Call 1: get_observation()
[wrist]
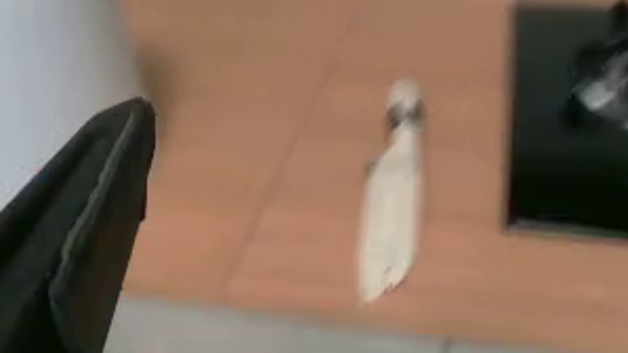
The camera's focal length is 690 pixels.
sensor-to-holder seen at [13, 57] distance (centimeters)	45.8
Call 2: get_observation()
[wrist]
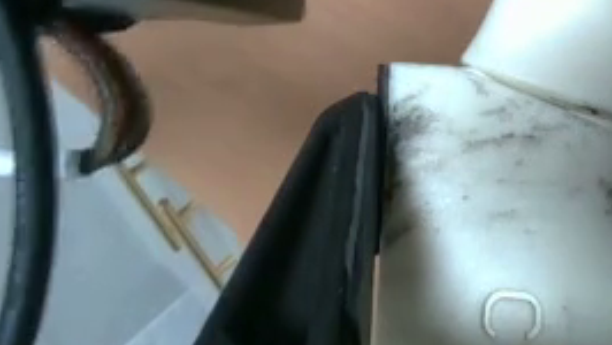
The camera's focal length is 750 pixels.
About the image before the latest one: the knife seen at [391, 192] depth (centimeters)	50.7
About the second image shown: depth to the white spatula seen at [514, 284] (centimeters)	11.5
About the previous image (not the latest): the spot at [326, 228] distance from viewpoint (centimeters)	50.3
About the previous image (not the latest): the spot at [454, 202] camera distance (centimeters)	51.1
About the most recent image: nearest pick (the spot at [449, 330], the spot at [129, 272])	spot at [449, 330]
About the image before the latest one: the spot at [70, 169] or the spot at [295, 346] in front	spot at [70, 169]
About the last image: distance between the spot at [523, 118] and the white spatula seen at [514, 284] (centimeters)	2.8
